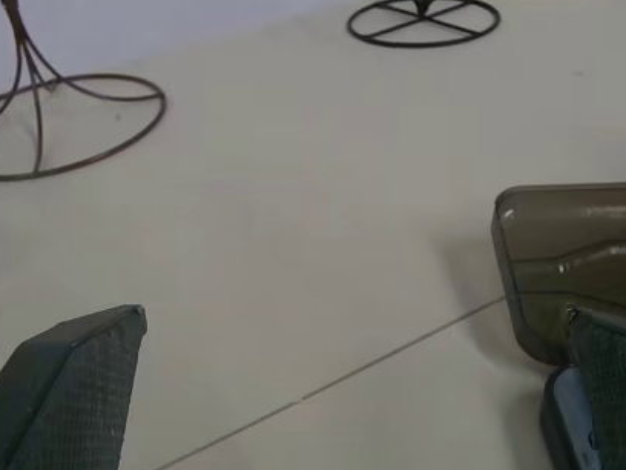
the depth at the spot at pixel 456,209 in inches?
11.6

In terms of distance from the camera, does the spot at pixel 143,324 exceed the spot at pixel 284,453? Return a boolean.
False

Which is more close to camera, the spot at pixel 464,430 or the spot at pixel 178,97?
spot at pixel 464,430

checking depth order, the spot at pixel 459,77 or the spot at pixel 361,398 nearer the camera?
spot at pixel 361,398

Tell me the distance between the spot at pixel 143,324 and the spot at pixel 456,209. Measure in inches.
8.6

